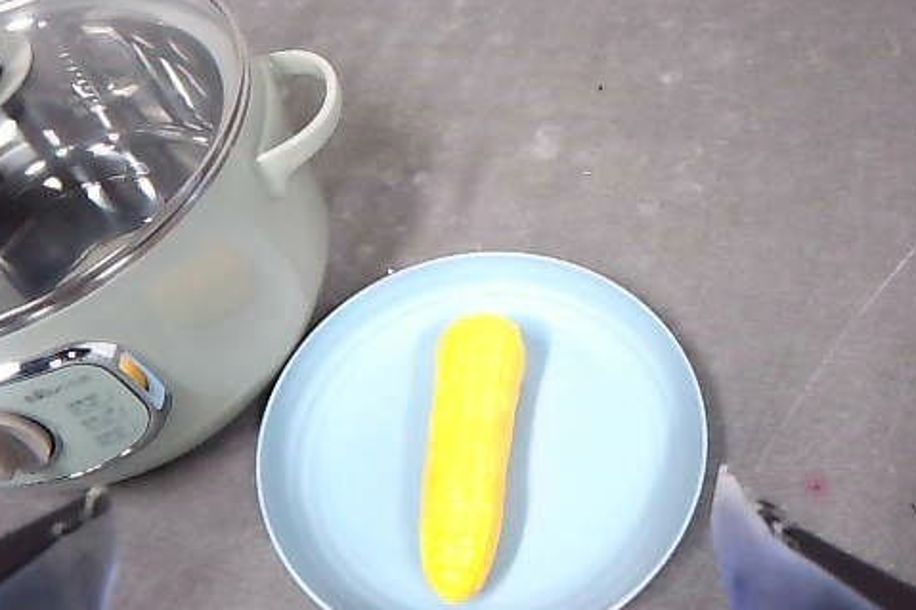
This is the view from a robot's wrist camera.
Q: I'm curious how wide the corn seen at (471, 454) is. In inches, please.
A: It measures about 1.4 inches.
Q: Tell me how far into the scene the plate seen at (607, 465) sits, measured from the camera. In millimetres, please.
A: It's 388 millimetres away.
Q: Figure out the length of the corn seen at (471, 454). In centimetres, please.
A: About 13.3 centimetres, I think.
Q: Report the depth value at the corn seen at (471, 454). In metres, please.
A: Depth: 0.366 metres.
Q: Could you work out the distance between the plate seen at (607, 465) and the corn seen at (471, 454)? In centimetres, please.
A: Roughly 6.7 centimetres.
